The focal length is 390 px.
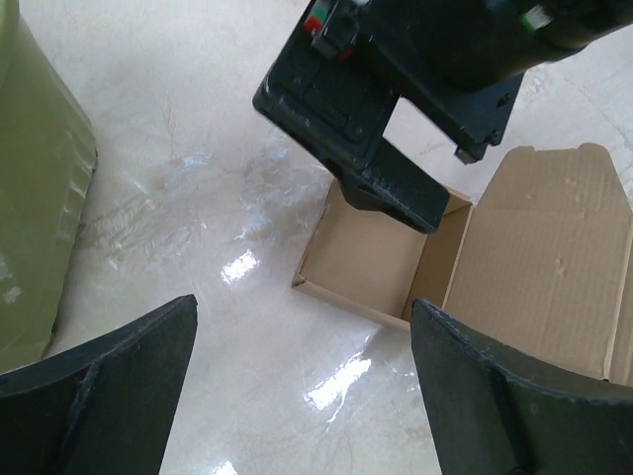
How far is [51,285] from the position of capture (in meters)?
0.247

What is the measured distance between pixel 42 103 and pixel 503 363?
24.4 cm

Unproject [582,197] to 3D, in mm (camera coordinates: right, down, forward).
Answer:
(166, -28, 245)

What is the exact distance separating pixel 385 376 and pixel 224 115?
265 millimetres

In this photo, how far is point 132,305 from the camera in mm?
298

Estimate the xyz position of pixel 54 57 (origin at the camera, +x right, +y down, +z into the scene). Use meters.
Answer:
(-0.227, -0.154, 0.322)

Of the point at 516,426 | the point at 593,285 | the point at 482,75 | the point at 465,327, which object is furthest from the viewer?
the point at 593,285

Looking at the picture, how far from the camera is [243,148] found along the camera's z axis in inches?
13.28

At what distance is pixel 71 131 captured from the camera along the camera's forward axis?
0.241m

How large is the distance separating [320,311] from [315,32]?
0.759 feet

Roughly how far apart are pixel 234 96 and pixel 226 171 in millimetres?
72

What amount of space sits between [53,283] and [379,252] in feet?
0.803

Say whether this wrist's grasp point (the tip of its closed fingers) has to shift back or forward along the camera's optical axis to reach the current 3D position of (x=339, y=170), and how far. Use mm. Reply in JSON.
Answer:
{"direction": "forward", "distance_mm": 47}

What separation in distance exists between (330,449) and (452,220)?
0.208 m

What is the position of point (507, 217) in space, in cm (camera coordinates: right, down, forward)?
(13.3, -1.7, 27.5)

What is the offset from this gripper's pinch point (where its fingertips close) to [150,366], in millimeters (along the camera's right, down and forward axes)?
(-40, 10, -42)

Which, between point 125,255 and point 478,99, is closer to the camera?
point 478,99

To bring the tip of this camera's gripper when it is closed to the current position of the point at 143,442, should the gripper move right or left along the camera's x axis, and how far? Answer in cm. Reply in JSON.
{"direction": "left", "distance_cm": 4.0}

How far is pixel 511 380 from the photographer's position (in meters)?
0.072

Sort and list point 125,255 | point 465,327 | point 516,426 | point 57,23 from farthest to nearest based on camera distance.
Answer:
point 57,23
point 125,255
point 465,327
point 516,426

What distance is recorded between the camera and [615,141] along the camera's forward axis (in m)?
0.414

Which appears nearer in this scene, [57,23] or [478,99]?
[478,99]

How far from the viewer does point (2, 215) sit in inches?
7.13

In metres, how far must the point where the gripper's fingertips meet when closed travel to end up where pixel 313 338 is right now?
0.179

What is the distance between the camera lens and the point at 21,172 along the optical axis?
19.2 centimetres

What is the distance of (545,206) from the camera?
0.851 feet
